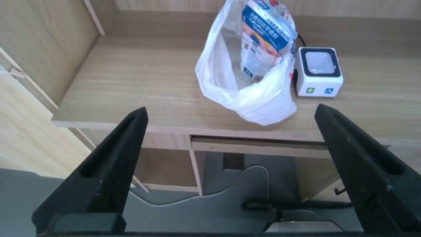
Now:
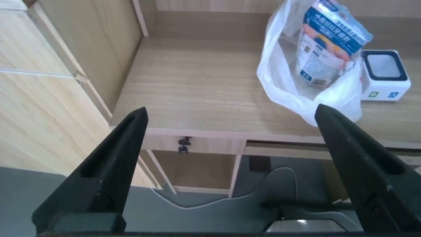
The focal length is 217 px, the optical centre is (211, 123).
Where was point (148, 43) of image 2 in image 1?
[104, 41]
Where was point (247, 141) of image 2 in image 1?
[191, 136]
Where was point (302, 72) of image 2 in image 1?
[245, 68]
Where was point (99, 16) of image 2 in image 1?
[39, 13]
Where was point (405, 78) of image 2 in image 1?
[339, 74]
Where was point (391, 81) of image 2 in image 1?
[325, 77]
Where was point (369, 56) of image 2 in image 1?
[307, 53]
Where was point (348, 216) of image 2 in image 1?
[318, 214]
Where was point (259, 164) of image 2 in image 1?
[233, 162]
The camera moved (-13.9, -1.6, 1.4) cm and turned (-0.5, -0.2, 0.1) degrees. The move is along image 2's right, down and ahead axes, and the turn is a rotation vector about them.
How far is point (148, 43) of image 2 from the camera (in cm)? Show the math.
Match in image 1: (104, 41)
Lens distortion: small
Corrected for the turn = (104, 41) rotated by (0.5, 0.2, -0.1) degrees = (104, 39)
Disparity in x = 104 − 148 = -44 px
Pixels from centre = 104 − 211 = -107 px
Depth = (focal length × move right − pixels from centre × move ahead) ÷ disparity = (217 × (-13.9) − (-107) × 1.4) ÷ (-44) = (-3016.3 − (-149.8)) ÷ (-44) = -2866.5 ÷ (-44) = 65.1 cm
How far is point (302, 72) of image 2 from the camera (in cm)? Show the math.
Match in image 1: (245, 68)
Lens distortion: small
Corrected for the turn = (245, 68) rotated by (0.5, 0.2, -0.1) degrees = (246, 66)
Disparity in x = 246 − 302 = -56 px
Pixels from centre = 246 − 211 = 35 px
Depth = (focal length × move right − pixels from centre × move ahead) ÷ disparity = (217 × (-13.9) − 35 × 1.4) ÷ (-56) = (-3016.3 − 49) ÷ (-56) = -3065.3 ÷ (-56) = 54.7 cm
